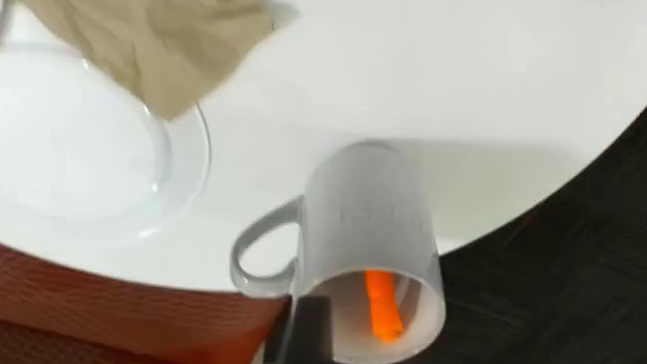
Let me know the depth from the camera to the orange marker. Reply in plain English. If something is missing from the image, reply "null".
The camera is separated from the orange marker by 448 millimeters.
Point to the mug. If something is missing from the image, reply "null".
x=361, y=214
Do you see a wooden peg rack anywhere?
no
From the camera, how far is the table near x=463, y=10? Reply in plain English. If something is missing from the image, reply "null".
From the lens, the table near x=463, y=10 is about 425 millimeters away.
